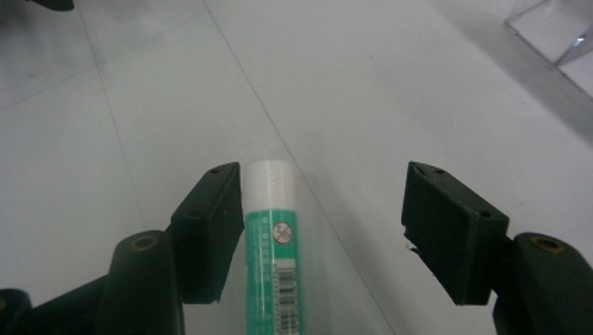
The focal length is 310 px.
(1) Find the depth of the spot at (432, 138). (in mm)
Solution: approx. 169 millimetres
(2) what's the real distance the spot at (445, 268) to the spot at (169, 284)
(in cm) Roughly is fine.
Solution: approx. 7 centimetres
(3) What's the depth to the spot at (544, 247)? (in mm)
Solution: approx. 64 millimetres
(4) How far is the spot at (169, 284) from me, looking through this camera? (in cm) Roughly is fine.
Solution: approx. 6 centimetres
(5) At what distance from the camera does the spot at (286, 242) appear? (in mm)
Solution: approx. 134 millimetres
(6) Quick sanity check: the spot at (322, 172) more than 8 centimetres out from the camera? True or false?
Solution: true
